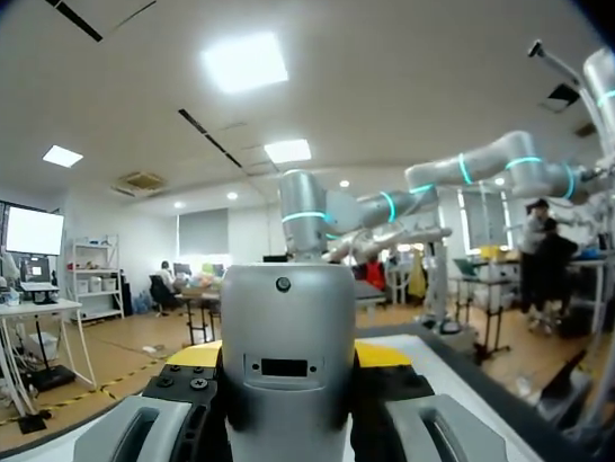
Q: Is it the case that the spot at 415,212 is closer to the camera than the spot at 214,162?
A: Yep
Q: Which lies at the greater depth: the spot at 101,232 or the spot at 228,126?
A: The spot at 101,232
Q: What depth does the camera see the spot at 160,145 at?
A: 261cm
